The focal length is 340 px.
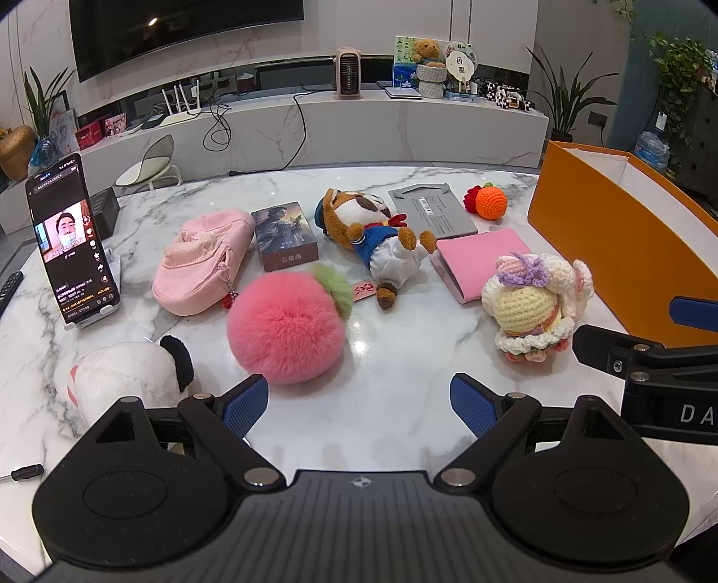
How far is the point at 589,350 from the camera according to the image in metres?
0.128

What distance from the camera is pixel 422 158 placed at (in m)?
1.466

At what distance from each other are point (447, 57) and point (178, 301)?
1.624m

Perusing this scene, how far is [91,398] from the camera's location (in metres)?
0.148

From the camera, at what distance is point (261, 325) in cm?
20.4

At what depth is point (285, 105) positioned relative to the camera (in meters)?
1.218

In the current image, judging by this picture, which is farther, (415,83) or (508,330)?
(415,83)

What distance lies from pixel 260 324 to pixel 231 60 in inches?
64.80

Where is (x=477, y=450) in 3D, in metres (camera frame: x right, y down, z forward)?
(0.027, 0.035, 0.070)

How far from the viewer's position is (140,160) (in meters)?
1.260

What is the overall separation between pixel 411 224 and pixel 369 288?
0.094 m

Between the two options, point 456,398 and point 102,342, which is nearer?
point 456,398

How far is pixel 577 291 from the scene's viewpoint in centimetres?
21.6

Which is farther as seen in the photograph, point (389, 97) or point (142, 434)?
point (389, 97)

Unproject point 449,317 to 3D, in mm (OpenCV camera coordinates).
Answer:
(77, 15, 288)

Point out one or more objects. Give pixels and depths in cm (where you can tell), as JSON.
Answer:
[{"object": "black smartphone", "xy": [72, 237]}, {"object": "marble worktop", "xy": [395, 358], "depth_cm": 25.8}, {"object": "white router", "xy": [181, 105], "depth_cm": 126.3}]

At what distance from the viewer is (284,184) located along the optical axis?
459 millimetres

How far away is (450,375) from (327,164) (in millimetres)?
1393
